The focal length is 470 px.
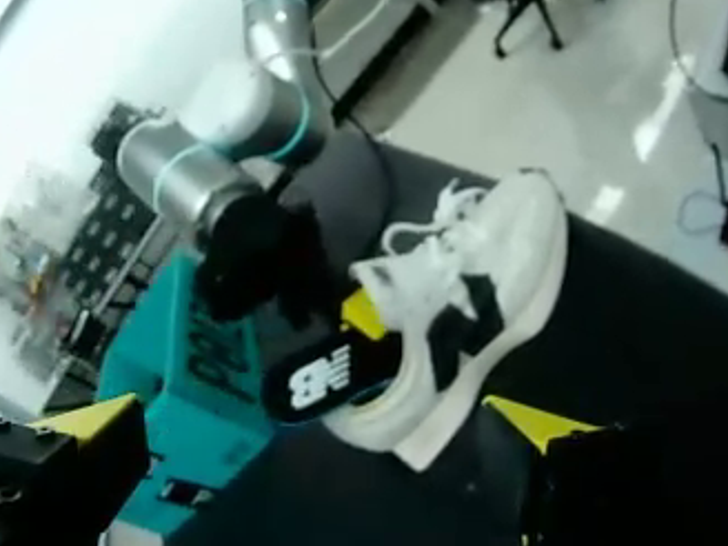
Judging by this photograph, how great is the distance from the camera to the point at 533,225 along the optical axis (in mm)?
374

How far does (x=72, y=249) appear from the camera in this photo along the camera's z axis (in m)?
2.611

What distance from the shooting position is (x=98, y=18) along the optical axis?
240.6 centimetres

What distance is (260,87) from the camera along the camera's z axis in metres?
0.458

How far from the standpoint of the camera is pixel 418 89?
265.1cm

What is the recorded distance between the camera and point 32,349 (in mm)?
2994

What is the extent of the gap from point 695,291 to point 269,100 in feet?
1.429

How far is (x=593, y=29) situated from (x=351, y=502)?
6.674 feet

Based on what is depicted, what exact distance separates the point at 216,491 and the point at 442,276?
1.486 ft

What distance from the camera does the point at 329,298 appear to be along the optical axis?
1.328ft

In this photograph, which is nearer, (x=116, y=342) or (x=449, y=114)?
(x=116, y=342)

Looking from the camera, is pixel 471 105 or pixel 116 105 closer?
pixel 471 105

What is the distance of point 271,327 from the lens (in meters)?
0.727

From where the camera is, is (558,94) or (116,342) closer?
(116,342)

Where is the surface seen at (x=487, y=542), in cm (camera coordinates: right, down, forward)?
(9.6, 20.3, 30.2)

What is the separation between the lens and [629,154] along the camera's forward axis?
1272mm

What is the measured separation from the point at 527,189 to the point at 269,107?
10.76 inches

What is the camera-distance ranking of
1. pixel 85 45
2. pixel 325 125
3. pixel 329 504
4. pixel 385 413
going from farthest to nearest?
1. pixel 85 45
2. pixel 325 125
3. pixel 329 504
4. pixel 385 413

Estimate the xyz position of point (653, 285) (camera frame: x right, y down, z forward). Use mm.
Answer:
(224, 15, 313)

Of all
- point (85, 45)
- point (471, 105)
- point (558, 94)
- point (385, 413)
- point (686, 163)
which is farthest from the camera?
point (85, 45)

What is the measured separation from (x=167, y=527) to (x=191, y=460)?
0.173 metres

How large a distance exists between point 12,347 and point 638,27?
4578 mm

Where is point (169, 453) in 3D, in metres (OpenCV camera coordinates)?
(-0.235, 0.233, 0.521)
